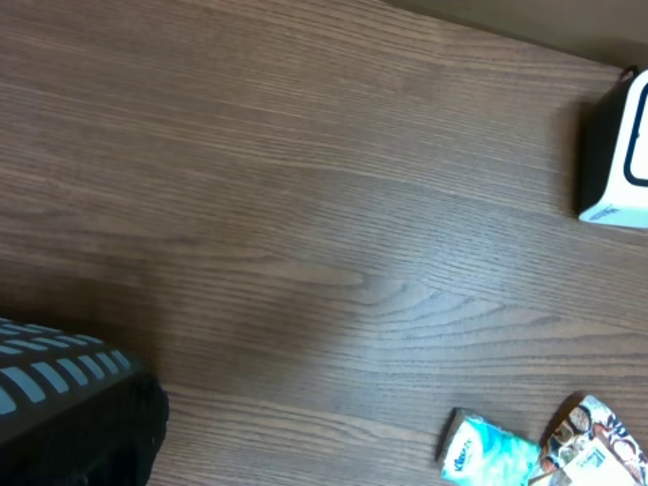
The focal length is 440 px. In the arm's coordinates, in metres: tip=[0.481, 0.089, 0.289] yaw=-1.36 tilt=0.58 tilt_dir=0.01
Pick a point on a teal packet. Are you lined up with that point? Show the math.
Teal packet: at (488, 458)
Where the gripper would land: (344, 318)
Offset right in the image ≈ 0.120 m
Offset up in the image ≈ -0.113 m
Image right, in the arm's axes = (cos(yaw), sin(yaw)) = (cos(-1.36), sin(-1.36)) = (0.209, -0.978)
Image up, in the arm's axes = (-sin(yaw), cos(yaw)) = (0.978, 0.209)
Move = offset right × image right + offset up × image up = 0.120 × (0.209, -0.978) + (-0.113) × (0.978, 0.209) = (-0.085, -0.141) m
Target = tip + move = (0.481, 0.089) + (-0.085, -0.141) = (0.396, -0.052) m
Length of the move = √((-0.085)² + (-0.141)²) = 0.165 m
Lined up (within 0.02 m)? 0.165 ≥ 0.02, so no
